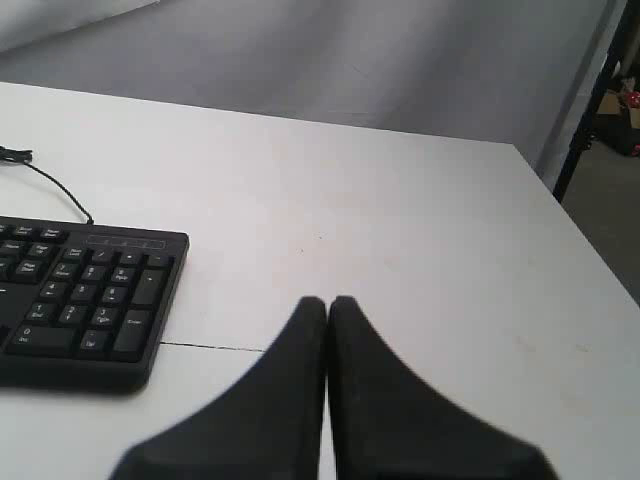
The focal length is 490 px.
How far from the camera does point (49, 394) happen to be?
284 mm

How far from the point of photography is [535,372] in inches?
13.90

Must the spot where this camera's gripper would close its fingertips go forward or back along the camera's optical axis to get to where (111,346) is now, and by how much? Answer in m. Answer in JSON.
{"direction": "forward", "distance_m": 0.174}

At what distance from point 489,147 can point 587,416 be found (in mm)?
438

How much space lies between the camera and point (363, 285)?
1.330 ft

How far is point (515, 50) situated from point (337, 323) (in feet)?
3.013

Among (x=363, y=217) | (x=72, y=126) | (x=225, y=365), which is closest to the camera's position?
(x=225, y=365)

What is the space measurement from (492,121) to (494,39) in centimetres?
14.9

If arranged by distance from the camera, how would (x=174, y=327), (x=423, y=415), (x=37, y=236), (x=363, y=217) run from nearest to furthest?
(x=423, y=415), (x=174, y=327), (x=37, y=236), (x=363, y=217)

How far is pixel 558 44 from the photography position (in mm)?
883

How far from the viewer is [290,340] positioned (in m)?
0.092

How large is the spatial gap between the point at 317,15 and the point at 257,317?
25.74 inches

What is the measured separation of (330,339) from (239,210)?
0.385m

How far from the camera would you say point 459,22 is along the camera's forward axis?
86.3 cm

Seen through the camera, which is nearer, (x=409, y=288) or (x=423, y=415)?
(x=423, y=415)

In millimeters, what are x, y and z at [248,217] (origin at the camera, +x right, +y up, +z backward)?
(-67, 3, -464)

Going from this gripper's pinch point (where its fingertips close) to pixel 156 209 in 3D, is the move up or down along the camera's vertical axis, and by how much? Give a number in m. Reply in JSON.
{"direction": "up", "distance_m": 0.044}

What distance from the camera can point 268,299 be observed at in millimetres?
376

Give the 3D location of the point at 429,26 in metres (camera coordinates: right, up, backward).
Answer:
(0.192, 0.338, -0.866)

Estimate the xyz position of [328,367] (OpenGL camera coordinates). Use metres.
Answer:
(0.002, -0.030, -0.101)

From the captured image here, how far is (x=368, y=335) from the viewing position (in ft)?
0.310

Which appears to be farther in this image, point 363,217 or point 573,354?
point 363,217

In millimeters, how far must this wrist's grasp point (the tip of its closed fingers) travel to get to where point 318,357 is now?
35

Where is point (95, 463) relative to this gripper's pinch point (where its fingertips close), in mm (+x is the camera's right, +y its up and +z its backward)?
(-117, -92, -136)

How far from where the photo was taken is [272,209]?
481 mm

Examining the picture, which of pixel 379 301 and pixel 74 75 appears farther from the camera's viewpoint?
pixel 74 75

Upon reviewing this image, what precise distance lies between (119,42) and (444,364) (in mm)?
791
